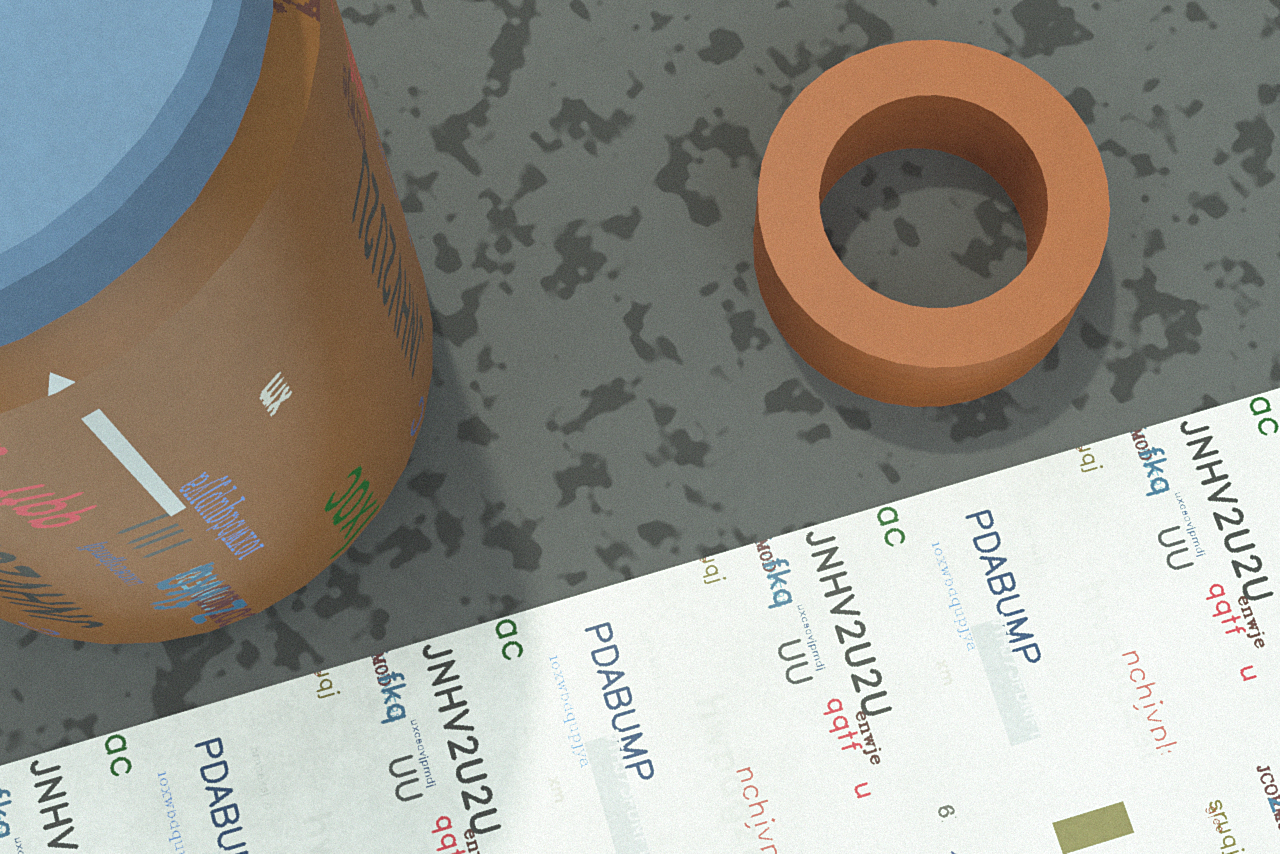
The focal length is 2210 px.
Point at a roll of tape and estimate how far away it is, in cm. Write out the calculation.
Pixel: (968, 125)
Edge pixels: (842, 386), (1006, 57)
Span in pixels = sqrt((1006 - 842)**2 + (386 - 57)**2) = 368 px
Physical span ~ 5.2 cm
Distance = focal length * physical span / span in pixels = 2210 * 5.2 / 368 = 31.2 cm
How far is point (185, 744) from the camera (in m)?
0.309
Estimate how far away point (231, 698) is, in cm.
31.0
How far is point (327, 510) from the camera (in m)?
0.290
